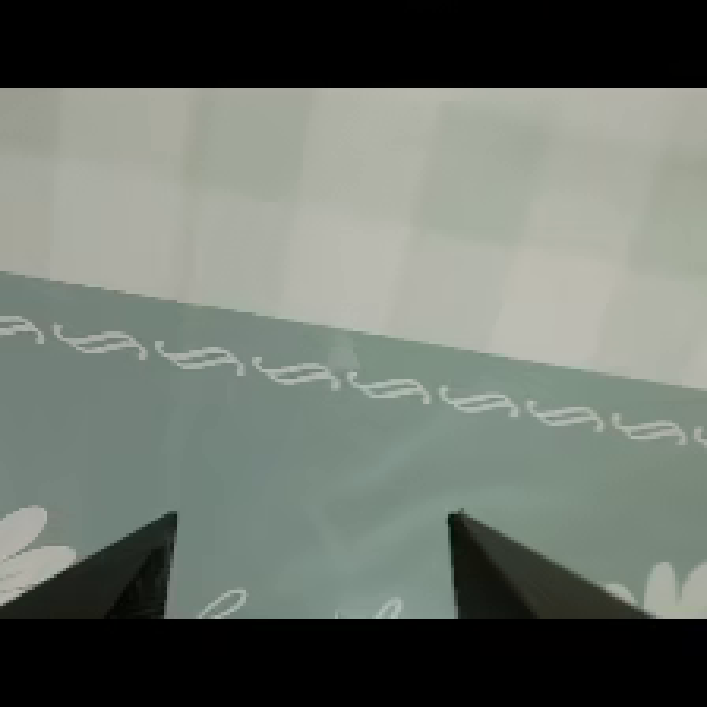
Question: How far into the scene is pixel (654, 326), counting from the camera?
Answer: 28.0 centimeters.

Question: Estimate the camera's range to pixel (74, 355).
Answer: 26.4 centimeters.

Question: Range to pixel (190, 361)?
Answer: 27.0 centimeters.

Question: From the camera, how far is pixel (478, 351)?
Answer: 27.7 centimeters.

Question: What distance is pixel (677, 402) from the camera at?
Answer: 29.2 centimeters.

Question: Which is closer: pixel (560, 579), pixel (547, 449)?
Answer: Pixel (560, 579).

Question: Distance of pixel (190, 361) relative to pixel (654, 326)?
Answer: 17.8 centimeters.

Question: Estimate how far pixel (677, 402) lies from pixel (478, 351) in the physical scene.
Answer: 8.7 centimeters.

